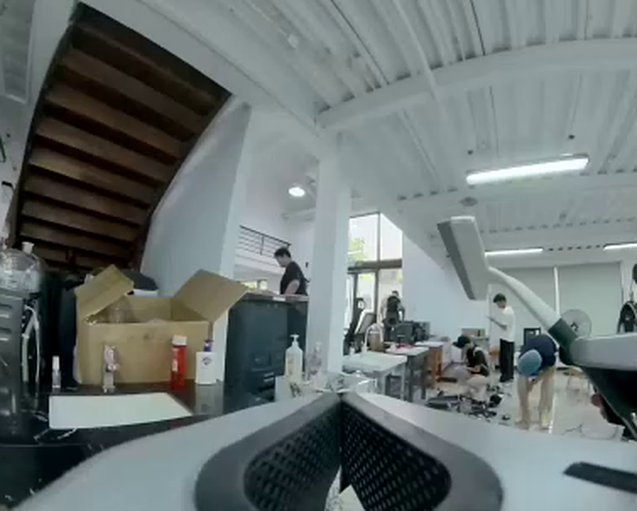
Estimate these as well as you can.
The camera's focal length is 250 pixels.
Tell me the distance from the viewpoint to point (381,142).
2.485m.
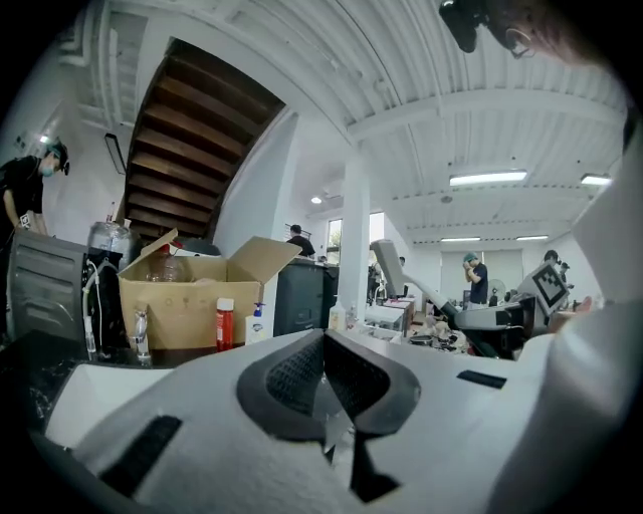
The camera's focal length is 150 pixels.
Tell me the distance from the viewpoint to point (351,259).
1.539m.
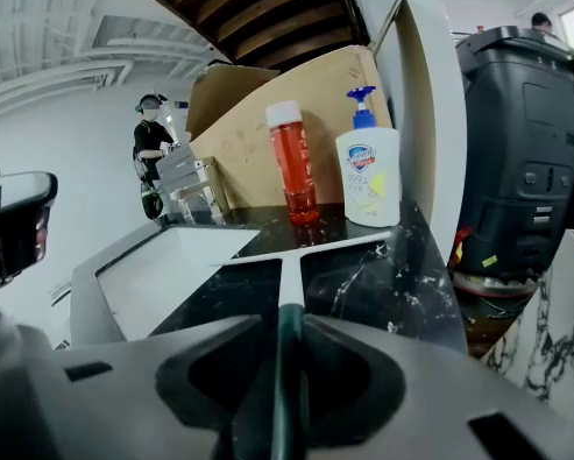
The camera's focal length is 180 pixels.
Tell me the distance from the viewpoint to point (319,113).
0.271m.
